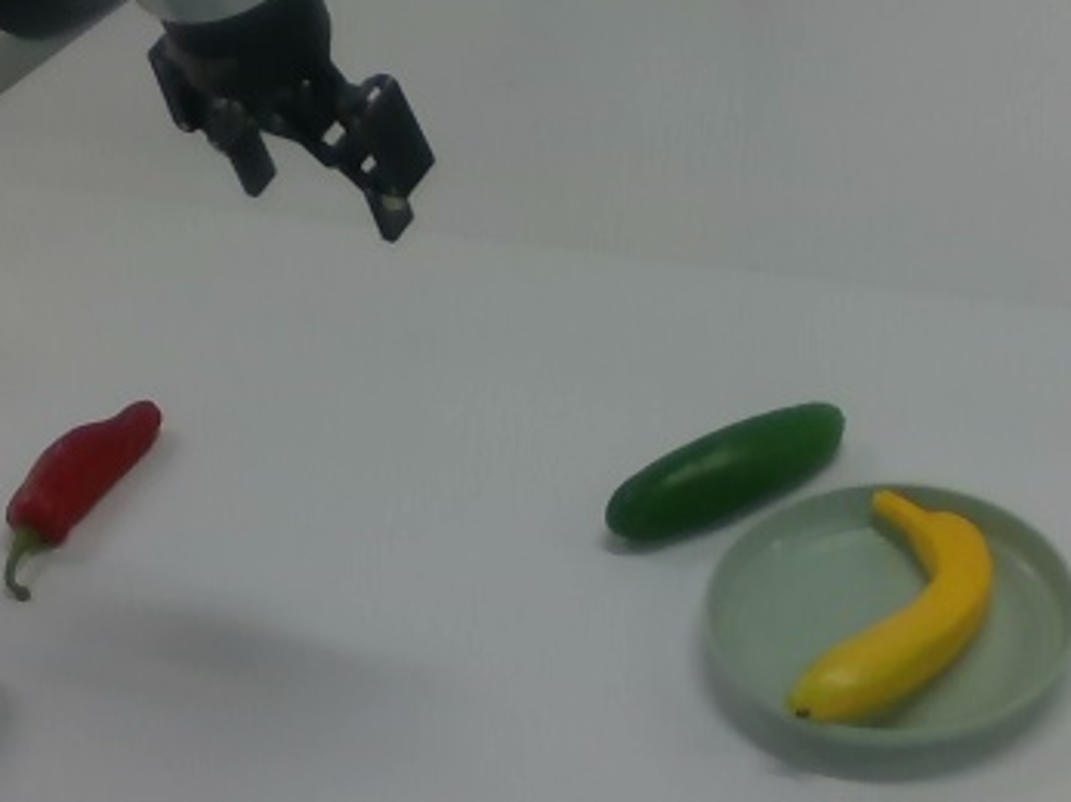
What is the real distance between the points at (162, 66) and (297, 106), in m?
0.085
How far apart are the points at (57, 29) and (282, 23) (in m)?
0.138
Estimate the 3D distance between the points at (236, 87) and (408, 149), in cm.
9.3
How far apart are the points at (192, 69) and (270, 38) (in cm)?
4.5
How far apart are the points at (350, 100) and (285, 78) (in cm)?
3.3
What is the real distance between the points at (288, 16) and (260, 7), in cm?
1.4
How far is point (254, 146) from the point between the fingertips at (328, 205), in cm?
5.1
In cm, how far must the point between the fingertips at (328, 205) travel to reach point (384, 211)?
5.4
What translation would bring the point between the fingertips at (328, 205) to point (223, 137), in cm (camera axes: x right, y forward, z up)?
-5.2, -2.3, 3.3
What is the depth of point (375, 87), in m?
0.882
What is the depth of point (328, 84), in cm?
89.6
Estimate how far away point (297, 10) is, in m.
0.858
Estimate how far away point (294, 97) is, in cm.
89.7
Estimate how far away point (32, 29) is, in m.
0.734
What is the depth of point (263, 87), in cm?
87.2
